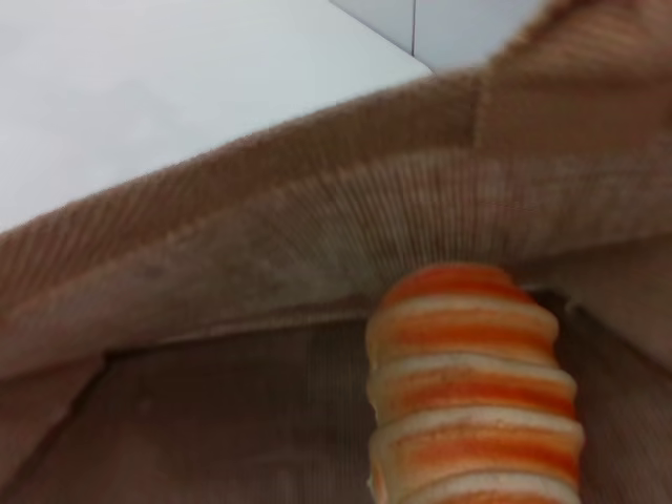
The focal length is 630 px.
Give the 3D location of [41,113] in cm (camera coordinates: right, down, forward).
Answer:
(-23.2, -10.8, 49.5)

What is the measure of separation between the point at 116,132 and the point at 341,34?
210 millimetres

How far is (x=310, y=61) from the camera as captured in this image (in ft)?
1.74

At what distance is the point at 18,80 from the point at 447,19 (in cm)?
34.9

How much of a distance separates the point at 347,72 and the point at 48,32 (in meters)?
0.28

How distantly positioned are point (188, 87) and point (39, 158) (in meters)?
0.13

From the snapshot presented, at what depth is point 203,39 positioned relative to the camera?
1.839ft

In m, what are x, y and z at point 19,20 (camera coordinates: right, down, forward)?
(-0.301, -0.217, 0.595)

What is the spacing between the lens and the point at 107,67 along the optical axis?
0.54m

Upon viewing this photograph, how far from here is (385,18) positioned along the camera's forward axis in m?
0.54

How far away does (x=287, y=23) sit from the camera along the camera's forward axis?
1.869ft

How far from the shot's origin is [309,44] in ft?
1.79

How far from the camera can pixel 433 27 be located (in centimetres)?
49.5

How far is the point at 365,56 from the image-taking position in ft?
1.74

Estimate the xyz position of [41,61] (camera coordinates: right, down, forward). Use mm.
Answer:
(-256, -163, 545)

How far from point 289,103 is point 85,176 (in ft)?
0.52

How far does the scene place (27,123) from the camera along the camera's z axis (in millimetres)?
487

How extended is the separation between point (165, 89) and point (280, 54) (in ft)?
0.33
